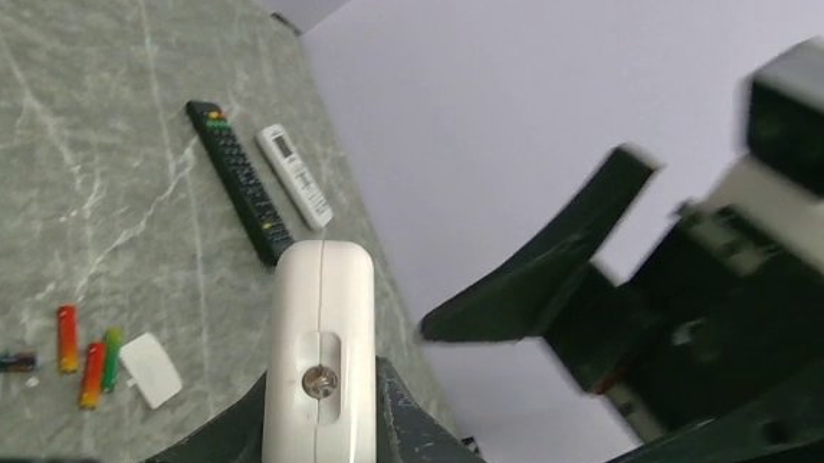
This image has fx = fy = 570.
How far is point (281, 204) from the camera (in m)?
0.646
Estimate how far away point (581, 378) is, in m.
0.263
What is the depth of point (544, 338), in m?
0.284
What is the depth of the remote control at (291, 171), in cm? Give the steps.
True size: about 13.0 cm
Endpoints: (265, 128), (324, 225)
Size in the image = sqrt((324 - 265)^2 + (225 - 128)^2) = 114 px
Distance = focal length * true size / size in the image = 570 * 13.0 / 114 = 65.0 cm
